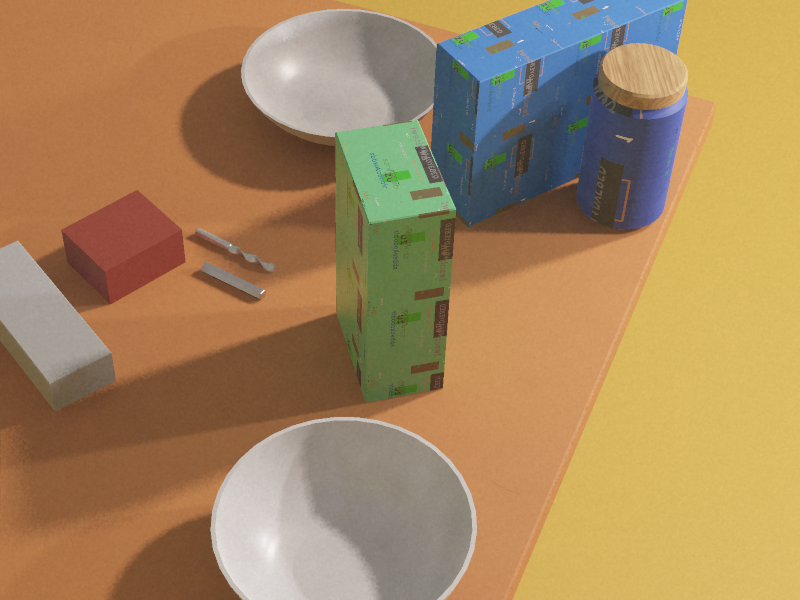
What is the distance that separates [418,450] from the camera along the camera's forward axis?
1007mm

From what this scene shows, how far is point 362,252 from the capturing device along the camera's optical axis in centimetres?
100.4

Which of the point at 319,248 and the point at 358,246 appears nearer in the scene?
the point at 358,246

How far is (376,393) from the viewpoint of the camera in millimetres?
1092

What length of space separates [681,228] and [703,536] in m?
0.569

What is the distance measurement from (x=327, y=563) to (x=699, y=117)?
1.893 ft

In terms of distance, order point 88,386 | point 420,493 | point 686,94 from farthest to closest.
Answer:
point 686,94 → point 88,386 → point 420,493

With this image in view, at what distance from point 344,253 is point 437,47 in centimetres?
19.3

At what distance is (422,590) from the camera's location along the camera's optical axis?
0.972 m

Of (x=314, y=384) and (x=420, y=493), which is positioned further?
(x=314, y=384)

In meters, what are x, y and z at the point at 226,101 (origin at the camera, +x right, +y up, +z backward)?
(-0.156, 0.178, -1.334)

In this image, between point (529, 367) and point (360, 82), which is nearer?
point (529, 367)

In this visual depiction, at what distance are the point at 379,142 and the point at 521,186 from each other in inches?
9.64

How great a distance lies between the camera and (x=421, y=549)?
99.8 centimetres

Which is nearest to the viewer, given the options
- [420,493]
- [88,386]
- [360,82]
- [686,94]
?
[420,493]

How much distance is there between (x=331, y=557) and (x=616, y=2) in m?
0.506

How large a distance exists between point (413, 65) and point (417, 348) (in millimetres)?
369

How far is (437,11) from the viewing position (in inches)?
104.40

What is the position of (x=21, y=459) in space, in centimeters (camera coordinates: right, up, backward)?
(-26.8, -11.3, -105.4)

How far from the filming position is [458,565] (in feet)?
3.131

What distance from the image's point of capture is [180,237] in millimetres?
1171

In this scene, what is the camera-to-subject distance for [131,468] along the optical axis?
1.051 meters

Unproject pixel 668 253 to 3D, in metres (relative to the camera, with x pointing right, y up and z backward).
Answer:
(0.405, 0.070, -2.243)
